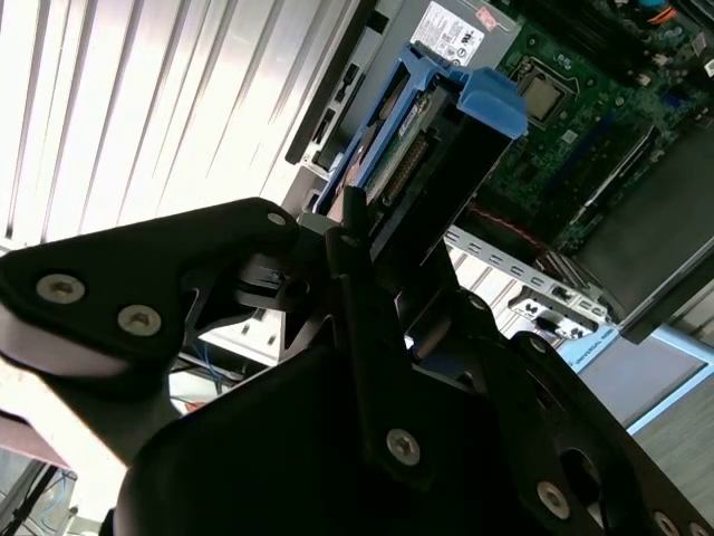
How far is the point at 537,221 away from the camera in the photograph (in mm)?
484

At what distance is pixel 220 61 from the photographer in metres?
0.446

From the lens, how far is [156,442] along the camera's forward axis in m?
0.059

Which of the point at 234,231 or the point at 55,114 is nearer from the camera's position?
the point at 234,231

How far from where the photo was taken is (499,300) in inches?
23.33

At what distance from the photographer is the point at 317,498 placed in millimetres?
61

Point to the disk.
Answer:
(446,144)

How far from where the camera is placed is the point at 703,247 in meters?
0.360

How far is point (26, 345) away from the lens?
0.065 meters

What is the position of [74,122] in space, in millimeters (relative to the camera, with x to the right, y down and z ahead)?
(-309, -157, 479)

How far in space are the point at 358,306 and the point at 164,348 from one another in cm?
3.9

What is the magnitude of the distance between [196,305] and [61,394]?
0.106ft

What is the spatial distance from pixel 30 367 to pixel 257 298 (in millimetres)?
51

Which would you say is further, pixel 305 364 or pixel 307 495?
pixel 305 364

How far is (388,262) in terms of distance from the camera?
0.139m

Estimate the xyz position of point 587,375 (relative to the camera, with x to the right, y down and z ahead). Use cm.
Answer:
(32.6, 15.5, 61.7)

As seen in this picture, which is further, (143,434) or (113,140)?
(113,140)

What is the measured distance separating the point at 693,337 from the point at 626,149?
1.156 ft
